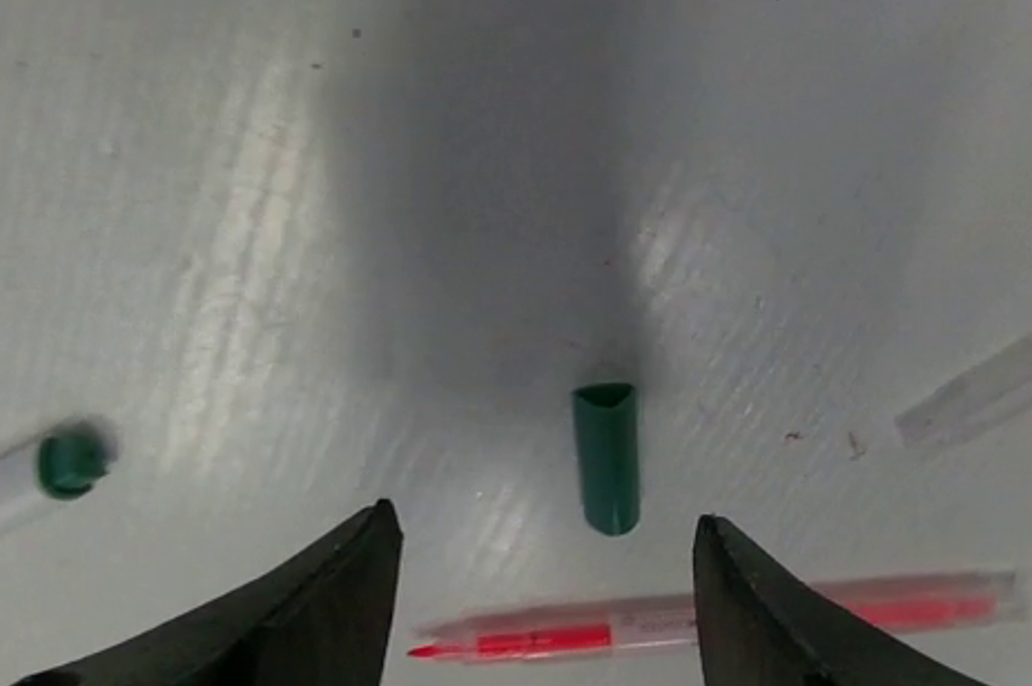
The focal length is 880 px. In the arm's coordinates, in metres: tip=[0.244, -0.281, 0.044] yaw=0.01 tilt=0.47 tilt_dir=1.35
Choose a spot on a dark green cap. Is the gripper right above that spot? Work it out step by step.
Dark green cap: at (607, 408)
Where the gripper would land: (534, 444)
Error right in the image ~ 0.014 m
Error up in the image ~ 0.010 m
Image right, in the arm's axes = (cos(yaw), sin(yaw)) = (cos(0.01), sin(0.01)) = (1.000, 0.010)
Image up, in the arm's axes = (-sin(yaw), cos(yaw)) = (-0.010, 1.000)
Move = error right * image right + error up * image up = 0.014 * (1.000, 0.010) + 0.010 * (-0.010, 1.000) = (0.014, 0.010) m
New position = tip + move = (0.244, -0.281) + (0.014, 0.010) = (0.258, -0.271) m
Length of the move = sqrt(0.014**2 + 0.010**2) = 0.017 m
Lined up (within 0.02 m)? 0.017 < 0.02, so yes
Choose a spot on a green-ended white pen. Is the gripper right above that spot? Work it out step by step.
Green-ended white pen: at (52, 471)
Where the gripper would land: (534, 444)
Error right in the image ~ -0.092 m
Error up in the image ~ 0.002 m
Image right, in the arm's axes = (cos(yaw), sin(yaw)) = (cos(0.01), sin(0.01)) = (1.000, 0.010)
Image up, in the arm's axes = (-sin(yaw), cos(yaw)) = (-0.010, 1.000)
Move = error right * image right + error up * image up = -0.092 * (1.000, 0.010) + 0.002 * (-0.010, 1.000) = (-0.092, 0.001) m
New position = tip + move = (0.244, -0.281) + (-0.092, 0.001) = (0.152, -0.280) m
Length of the move = sqrt((-0.092)**2 + 0.001**2) = 0.092 m
Lined up (within 0.02 m)? 0.092 >= 0.02, so no
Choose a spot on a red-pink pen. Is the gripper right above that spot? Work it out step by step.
Red-pink pen: at (937, 600)
Where the gripper would land: (534, 444)
Error right in the image ~ 0.098 m
Error up in the image ~ -0.048 m
Image right, in the arm's axes = (cos(yaw), sin(yaw)) = (cos(0.01), sin(0.01)) = (1.000, 0.010)
Image up, in the arm's axes = (-sin(yaw), cos(yaw)) = (-0.010, 1.000)
Move = error right * image right + error up * image up = 0.098 * (1.000, 0.010) + (-0.048) * (-0.010, 1.000) = (0.098, -0.047) m
New position = tip + move = (0.244, -0.281) + (0.098, -0.047) = (0.342, -0.328) m
Length of the move = sqrt(0.098**2 + (-0.047)**2) = 0.109 m
Lined up (within 0.02 m)? 0.109 >= 0.02, so no
